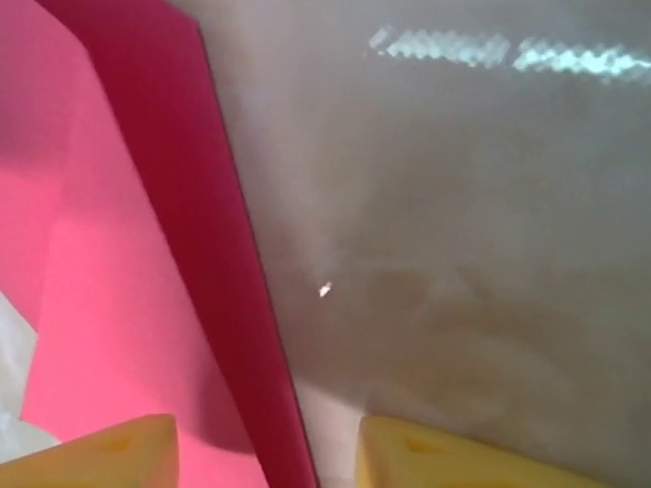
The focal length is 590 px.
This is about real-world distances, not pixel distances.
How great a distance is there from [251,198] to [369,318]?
0.026m

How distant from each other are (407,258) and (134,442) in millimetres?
44

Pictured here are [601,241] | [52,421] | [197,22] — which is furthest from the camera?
[52,421]

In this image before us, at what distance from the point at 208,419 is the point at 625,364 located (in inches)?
2.74

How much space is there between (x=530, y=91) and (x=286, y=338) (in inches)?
2.08

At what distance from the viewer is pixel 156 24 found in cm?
8.7

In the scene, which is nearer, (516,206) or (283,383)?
(516,206)

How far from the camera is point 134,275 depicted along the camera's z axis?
10.5cm

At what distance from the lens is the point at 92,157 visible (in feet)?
0.330

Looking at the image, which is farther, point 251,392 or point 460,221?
point 251,392

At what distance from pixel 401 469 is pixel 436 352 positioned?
0.016 meters

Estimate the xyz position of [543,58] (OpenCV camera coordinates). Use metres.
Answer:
(0.023, -0.019, 0.062)

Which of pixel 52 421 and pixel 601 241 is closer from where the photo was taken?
pixel 601 241

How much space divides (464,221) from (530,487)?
0.032m

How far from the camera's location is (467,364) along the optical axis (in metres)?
0.078

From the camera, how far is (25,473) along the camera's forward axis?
68mm

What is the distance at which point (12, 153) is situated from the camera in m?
0.121

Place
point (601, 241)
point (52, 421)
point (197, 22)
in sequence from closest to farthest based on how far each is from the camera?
1. point (601, 241)
2. point (197, 22)
3. point (52, 421)

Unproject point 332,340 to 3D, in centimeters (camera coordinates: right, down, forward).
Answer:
(0.1, 1.5, 9.0)

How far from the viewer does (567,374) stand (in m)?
0.071

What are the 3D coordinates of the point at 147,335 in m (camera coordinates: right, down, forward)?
(-0.034, 0.018, 0.110)

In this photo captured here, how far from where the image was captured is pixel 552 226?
6.7cm

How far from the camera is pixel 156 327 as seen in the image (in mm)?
106
